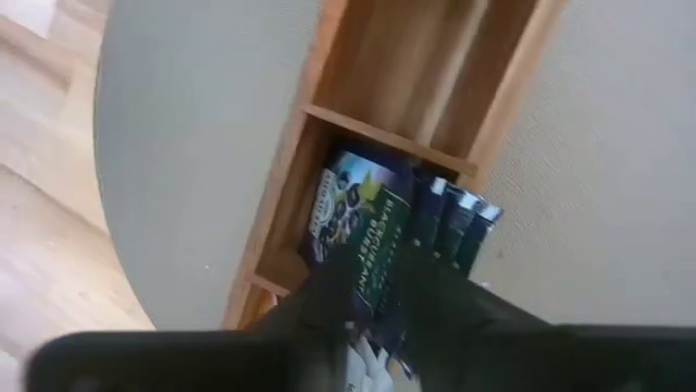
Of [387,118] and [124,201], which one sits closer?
[387,118]

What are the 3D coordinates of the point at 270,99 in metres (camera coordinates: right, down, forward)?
(-0.041, -0.054, 0.194)

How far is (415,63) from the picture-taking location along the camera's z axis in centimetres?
16.8

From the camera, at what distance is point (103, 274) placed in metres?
0.239

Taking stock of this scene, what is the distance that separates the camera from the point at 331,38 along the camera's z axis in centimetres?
13.4

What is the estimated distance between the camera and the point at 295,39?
18.6 centimetres

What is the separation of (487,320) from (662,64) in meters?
0.166

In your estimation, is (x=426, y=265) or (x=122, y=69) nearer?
(x=426, y=265)

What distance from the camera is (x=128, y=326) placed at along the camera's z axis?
9.48 inches

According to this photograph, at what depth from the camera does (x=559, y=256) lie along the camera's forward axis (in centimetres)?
17.3

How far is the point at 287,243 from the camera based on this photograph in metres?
0.176

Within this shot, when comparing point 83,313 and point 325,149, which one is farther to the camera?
point 83,313

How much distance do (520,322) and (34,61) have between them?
0.304 m

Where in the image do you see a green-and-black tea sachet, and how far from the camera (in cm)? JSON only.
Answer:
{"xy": [359, 235], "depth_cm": 14.1}

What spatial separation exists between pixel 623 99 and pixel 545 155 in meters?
0.039

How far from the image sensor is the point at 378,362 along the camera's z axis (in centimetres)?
13.0

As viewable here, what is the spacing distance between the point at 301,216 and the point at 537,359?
14.3 centimetres

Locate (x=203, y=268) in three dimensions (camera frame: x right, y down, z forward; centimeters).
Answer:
(-8.8, 4.4, 22.0)
